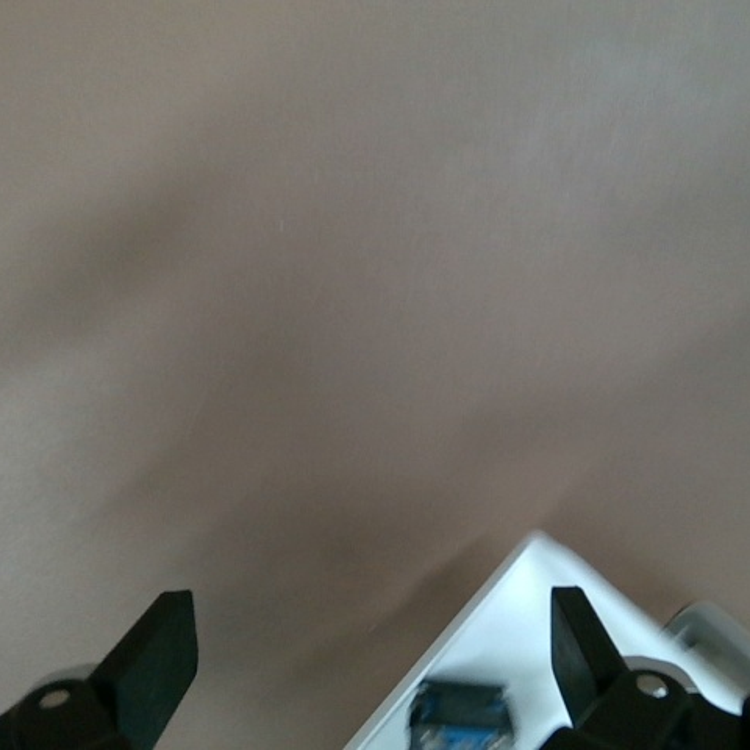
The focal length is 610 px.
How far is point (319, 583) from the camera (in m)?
0.304
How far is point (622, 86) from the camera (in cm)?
28.2
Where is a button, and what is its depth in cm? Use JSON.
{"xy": [461, 710], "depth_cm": 21.6}
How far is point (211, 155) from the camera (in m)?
0.290
